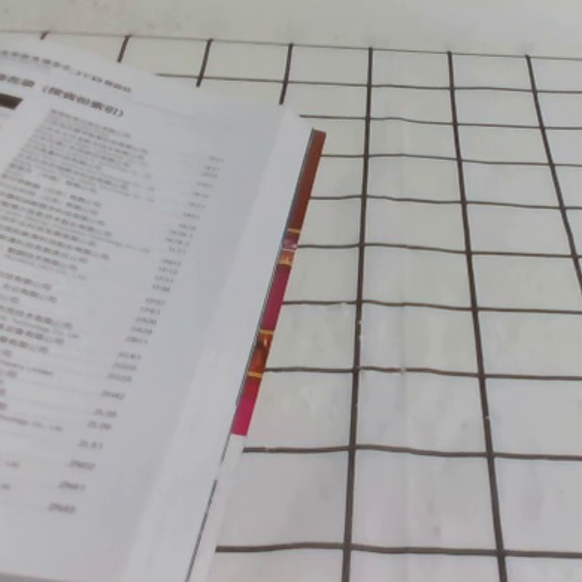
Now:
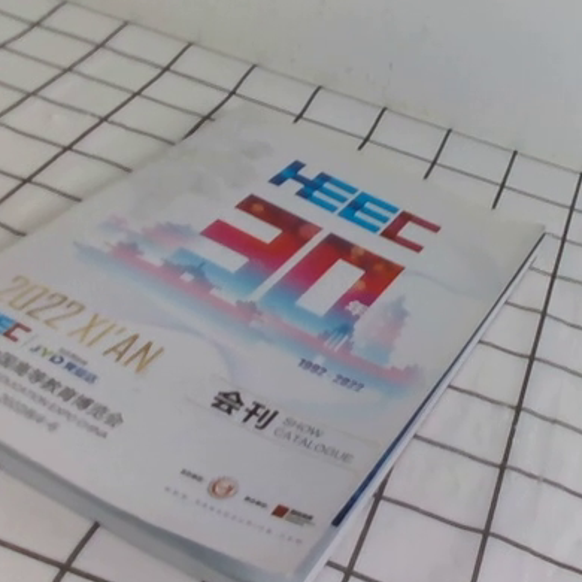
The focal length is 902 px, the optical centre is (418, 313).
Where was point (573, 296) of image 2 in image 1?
[393, 170]
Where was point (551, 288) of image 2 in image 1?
[366, 169]
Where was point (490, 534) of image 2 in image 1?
[357, 448]
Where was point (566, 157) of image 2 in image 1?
[348, 35]
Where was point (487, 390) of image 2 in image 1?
[317, 294]
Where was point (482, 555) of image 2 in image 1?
[353, 474]
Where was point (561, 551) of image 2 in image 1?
[446, 440]
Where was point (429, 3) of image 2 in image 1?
out of view
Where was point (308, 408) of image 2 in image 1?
[90, 371]
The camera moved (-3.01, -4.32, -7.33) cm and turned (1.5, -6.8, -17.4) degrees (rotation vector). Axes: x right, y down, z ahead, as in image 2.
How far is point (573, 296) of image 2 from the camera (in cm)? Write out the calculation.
In image 1: (393, 170)
Lens distortion: small
With the camera's turn undone = (393, 170) rotated by (-1.5, 6.8, 17.4) degrees = (539, 208)
Disparity in y = 208 - 296 = -88 px
Pixels from centre = 208 - 313 = -105 px
Depth = (focal length * move down - pixels from centre * move ahead) / disparity = (902 * (-4.32) - (-105) * (-7.33)) / (-88) = (-3896.64 - 769.65) / (-88) = -4666.29 / (-88) = 53.0 cm
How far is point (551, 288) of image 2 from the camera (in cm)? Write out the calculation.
In image 1: (366, 169)
Lens distortion: small
With the camera's turn undone = (366, 169) rotated by (-1.5, 6.8, 17.4) degrees = (513, 200)
Disparity in y = 200 - 288 = -88 px
Pixels from centre = 200 - 313 = -113 px
Depth = (focal length * move down - pixels from centre * move ahead) / disparity = (902 * (-4.32) - (-113) * (-7.33)) / (-88) = (-3896.64 - 828.29) / (-88) = -4724.93 / (-88) = 53.7 cm
